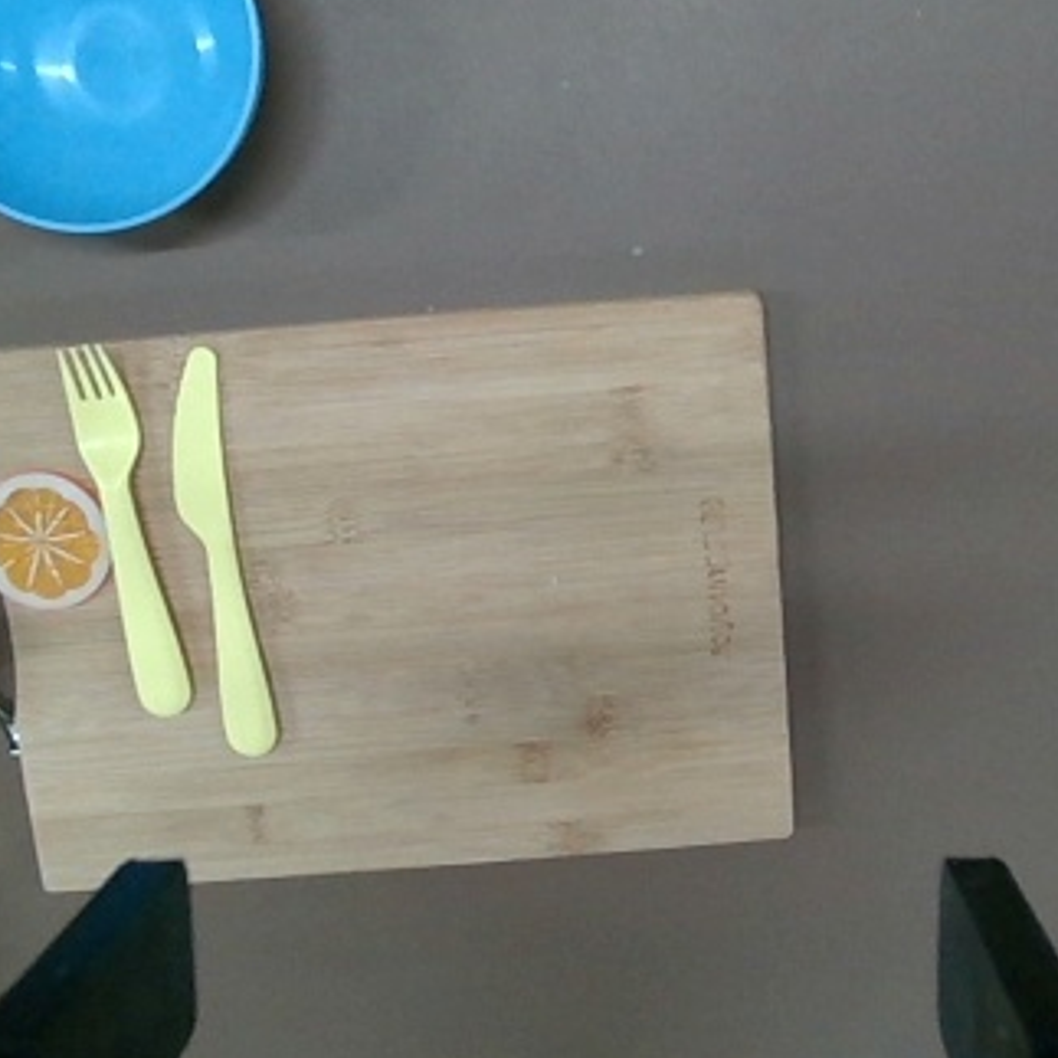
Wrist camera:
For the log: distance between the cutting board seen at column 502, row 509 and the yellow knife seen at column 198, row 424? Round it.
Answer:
The straight-line distance between the cutting board seen at column 502, row 509 and the yellow knife seen at column 198, row 424 is 5 inches.
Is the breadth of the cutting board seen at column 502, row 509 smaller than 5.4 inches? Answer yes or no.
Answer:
No
